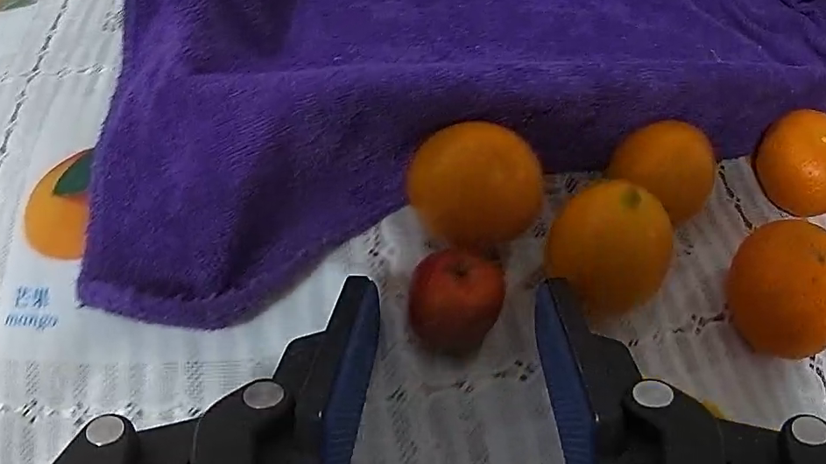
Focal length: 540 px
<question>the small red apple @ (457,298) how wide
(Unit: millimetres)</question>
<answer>approximately 21 millimetres</answer>
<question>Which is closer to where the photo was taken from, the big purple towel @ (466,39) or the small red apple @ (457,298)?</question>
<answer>the small red apple</answer>
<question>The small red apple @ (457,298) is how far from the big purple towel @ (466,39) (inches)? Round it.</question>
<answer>approximately 4 inches</answer>
